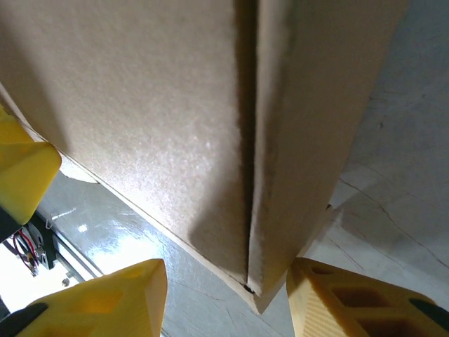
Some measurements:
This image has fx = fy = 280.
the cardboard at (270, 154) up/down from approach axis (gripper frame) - 5.4 cm up
